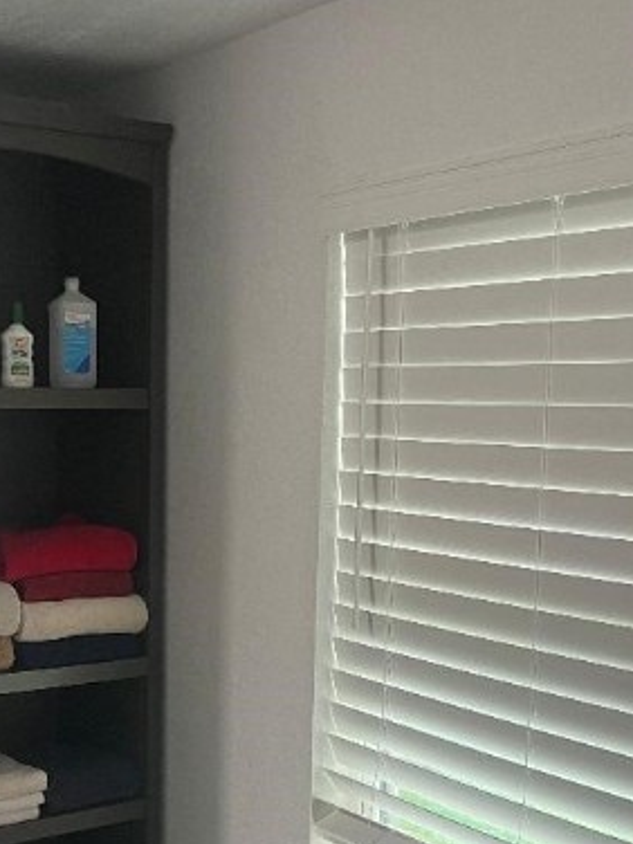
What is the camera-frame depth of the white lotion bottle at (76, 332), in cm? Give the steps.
Opposite edges: (73, 276), (73, 389)
True size parallel to the image plane ≈ 21.6 cm
Size in pixels = 389 - 276 = 113 px
Focal length ≈ 1290 px
Distance = focal length * true size / size in pixels = 1290 * 21.6 / 113 = 246.6 cm
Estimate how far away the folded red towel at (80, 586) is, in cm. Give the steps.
Opposite edges: (14, 589), (135, 580)
True size parallel to the image plane ≈ 23.5 cm
Size in pixels = sqrt((135 - 14)^2 + (589 - 580)^2) = 121 px
Distance = focal length * true size / size in pixels = 1290 * 23.5 / 121 = 250.5 cm
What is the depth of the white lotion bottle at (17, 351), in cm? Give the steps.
Opposite edges: (18, 302), (18, 389)
True size parallel to the image plane ≈ 16.3 cm
Size in pixels = 389 - 302 = 87 px
Distance = focal length * true size / size in pixels = 1290 * 16.3 / 87 = 241.7 cm
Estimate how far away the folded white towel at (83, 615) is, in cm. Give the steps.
Opposite edges: (19, 623), (148, 613)
True size parallel to the image plane ≈ 24.8 cm
Size in pixels = sqrt((148 - 19)^2 + (623 - 613)^2) = 129 px
Distance = focal length * true size / size in pixels = 1290 * 24.8 / 129 = 248.0 cm
